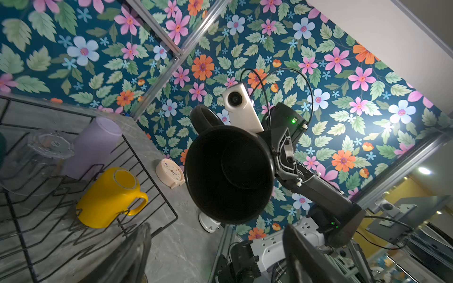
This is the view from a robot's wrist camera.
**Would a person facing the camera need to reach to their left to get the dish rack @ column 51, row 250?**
no

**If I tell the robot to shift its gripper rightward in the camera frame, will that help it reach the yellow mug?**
no

